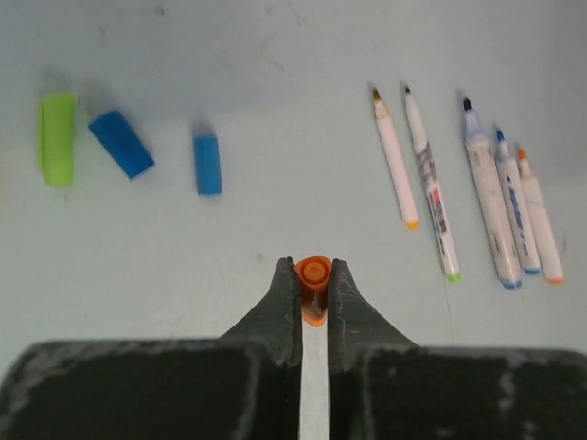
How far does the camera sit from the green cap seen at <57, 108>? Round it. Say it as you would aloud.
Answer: Eighteen centimetres.
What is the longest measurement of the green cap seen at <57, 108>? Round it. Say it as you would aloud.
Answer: Four centimetres.
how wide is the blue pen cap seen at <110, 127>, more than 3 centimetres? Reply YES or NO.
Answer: NO.
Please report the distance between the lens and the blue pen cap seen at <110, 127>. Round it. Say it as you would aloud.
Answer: Nineteen centimetres.
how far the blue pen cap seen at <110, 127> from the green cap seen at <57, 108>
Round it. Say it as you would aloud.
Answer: Two centimetres.
